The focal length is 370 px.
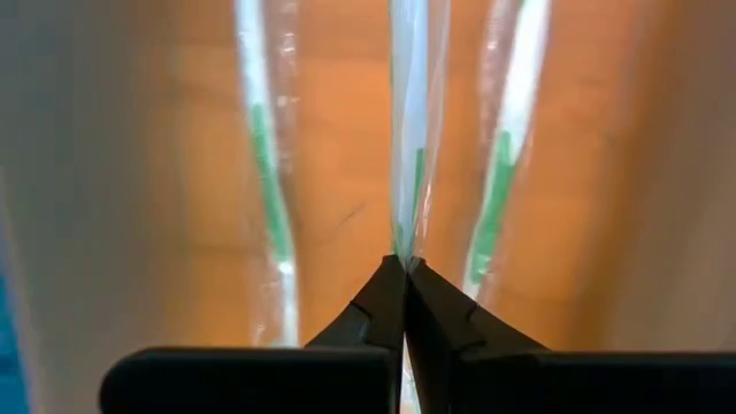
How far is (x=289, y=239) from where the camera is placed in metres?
0.154

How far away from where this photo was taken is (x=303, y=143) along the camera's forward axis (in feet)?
0.471

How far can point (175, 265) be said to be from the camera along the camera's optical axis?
158mm

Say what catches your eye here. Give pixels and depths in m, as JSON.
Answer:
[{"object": "wrapped toothbrush", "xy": [409, 137], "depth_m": 0.141}]

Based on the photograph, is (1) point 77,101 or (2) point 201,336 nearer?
(1) point 77,101

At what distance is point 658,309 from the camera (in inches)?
5.81

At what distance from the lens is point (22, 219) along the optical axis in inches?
6.03

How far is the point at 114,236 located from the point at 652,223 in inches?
8.45

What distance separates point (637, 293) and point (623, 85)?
8.1 cm

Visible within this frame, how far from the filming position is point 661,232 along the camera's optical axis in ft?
0.464

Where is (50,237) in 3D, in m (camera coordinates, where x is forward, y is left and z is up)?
(0.155, 0.133, -0.012)

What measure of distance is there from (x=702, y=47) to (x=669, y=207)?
5.6cm

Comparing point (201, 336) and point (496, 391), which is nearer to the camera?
point (496, 391)

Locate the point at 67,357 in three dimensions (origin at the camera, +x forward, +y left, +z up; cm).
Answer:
(16.9, 13.7, -6.8)

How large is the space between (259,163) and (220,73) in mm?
36

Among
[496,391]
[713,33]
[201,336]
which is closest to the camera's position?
[496,391]

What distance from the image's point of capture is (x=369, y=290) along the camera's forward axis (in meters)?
0.082

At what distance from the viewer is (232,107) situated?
141mm
